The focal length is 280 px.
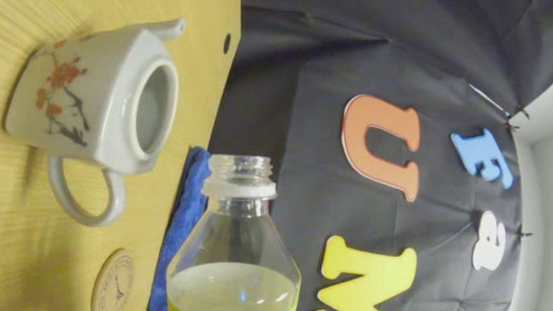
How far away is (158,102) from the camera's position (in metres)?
0.12

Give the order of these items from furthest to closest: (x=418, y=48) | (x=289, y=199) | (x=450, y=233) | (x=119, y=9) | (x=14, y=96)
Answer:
(x=418, y=48), (x=450, y=233), (x=289, y=199), (x=119, y=9), (x=14, y=96)

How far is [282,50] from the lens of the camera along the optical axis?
85.0cm

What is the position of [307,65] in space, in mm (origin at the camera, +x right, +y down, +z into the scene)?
(107, -331, 847)

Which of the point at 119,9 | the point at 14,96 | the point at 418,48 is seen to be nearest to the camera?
the point at 14,96

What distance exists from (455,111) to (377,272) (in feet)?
2.73

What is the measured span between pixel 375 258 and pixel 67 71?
2.475 ft

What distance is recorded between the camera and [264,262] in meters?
0.10

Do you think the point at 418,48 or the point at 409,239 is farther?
the point at 418,48

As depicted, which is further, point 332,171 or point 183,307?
point 332,171

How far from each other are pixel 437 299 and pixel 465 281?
17.4 centimetres

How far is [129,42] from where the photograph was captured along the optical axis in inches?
3.23

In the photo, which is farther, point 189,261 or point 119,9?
point 119,9

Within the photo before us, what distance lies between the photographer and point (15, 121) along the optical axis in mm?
75

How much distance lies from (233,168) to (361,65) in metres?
0.93

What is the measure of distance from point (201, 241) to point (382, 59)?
3.475 feet

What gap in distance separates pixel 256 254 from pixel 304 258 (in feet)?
1.84

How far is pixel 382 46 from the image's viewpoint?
972 mm

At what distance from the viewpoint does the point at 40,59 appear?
7.9 centimetres

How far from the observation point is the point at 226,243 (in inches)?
4.14

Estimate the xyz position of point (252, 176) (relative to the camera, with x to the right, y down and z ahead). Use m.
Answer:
(-0.010, 0.010, 0.118)

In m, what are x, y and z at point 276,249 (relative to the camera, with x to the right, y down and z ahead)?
(0.001, 0.046, 0.113)

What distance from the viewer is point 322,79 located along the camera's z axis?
2.742ft
